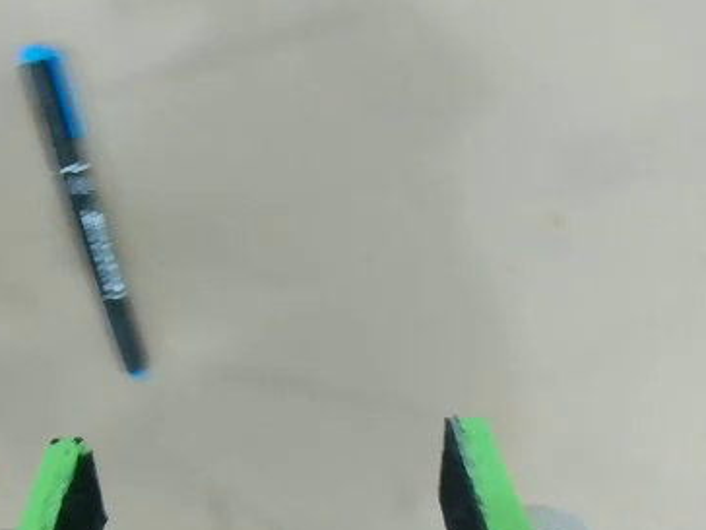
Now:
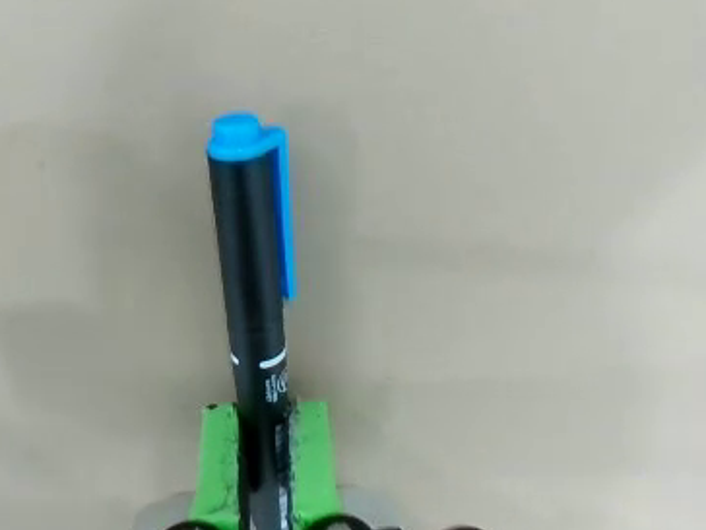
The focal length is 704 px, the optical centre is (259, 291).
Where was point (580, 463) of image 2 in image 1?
[351, 175]
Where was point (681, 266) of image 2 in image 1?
[326, 18]
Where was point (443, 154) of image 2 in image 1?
[152, 14]
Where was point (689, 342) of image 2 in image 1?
[368, 63]
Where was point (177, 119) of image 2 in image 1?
[26, 51]
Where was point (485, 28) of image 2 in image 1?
out of view
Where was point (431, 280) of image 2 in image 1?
[181, 83]
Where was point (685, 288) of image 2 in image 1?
[339, 30]
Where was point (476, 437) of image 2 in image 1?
[265, 177]
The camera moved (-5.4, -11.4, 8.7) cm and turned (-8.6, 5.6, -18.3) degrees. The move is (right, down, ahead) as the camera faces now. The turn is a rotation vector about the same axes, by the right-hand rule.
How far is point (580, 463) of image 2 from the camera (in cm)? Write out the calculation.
In image 1: (351, 175)
Lens distortion: too large to triangulate
Estimated depth ≈ 16.1 cm
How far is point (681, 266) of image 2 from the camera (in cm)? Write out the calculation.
In image 1: (326, 18)
Lens distortion: too large to triangulate
Estimated depth ≈ 13.1 cm
